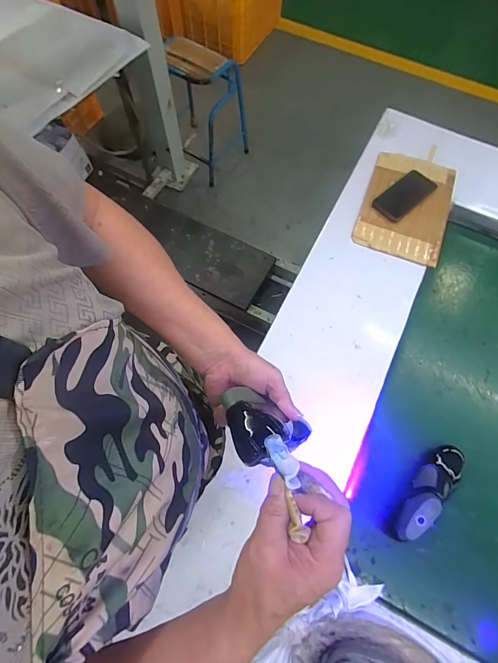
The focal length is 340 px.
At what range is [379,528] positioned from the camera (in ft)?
2.053

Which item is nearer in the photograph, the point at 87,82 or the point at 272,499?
the point at 272,499

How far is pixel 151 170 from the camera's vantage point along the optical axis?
2081 mm

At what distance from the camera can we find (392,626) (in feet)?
1.697

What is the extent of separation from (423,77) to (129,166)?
1.970 meters

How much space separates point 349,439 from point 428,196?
0.613 m

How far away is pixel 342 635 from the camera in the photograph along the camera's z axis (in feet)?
1.677

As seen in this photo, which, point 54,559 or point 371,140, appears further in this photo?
point 371,140

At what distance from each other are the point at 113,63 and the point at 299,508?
1483 millimetres

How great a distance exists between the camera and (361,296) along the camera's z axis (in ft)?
2.424

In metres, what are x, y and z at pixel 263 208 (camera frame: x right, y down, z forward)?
(0.082, -0.716, 2.002)

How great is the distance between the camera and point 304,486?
0.990 ft

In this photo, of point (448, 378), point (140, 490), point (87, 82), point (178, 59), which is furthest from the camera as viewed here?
point (178, 59)

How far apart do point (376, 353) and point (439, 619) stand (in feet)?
1.498

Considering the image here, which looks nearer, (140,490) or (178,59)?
(140,490)

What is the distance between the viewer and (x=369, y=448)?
0.672m

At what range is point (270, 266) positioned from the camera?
1334 mm

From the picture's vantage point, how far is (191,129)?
222.9 centimetres

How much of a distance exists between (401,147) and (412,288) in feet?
1.499

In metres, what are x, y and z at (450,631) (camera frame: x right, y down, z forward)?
(0.331, 0.493, 0.564)

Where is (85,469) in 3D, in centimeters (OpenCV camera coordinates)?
(-10.3, 8.8, 21.8)

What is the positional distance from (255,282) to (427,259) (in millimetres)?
639

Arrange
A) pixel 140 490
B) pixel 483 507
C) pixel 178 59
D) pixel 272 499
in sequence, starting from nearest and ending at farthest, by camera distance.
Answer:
pixel 140 490
pixel 272 499
pixel 483 507
pixel 178 59
